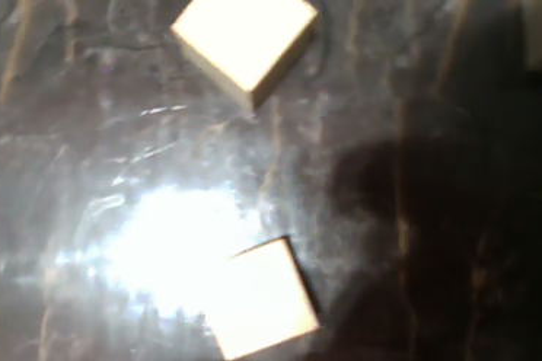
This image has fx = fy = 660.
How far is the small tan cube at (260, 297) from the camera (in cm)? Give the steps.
Physical size ≈ 3.1 cm
Opposite edges: (206, 319), (302, 282)
Size in the image = √((302 - 206)² + (319 - 282)²) = 103 px
Depth = focal length × physical size / size in the image = 660 × 3.1 / 103 = 19.9 cm
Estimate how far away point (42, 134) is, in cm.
22.9
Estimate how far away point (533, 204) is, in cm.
22.1
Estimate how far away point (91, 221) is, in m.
0.230
